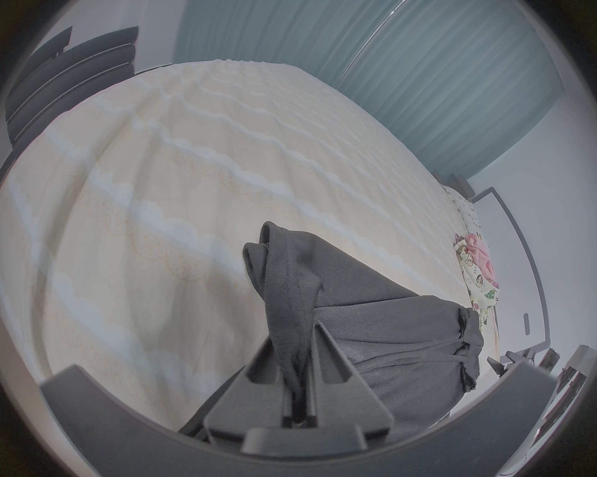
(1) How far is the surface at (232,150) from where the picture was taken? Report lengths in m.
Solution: 0.142 meters.
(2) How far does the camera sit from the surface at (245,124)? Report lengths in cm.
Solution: 17.1 centimeters.
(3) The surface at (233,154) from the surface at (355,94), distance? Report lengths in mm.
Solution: 1488 millimeters.
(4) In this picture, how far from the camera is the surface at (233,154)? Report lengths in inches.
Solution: 5.5 inches.
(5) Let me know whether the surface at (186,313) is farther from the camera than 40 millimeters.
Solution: Yes.
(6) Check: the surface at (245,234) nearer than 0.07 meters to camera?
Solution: No.
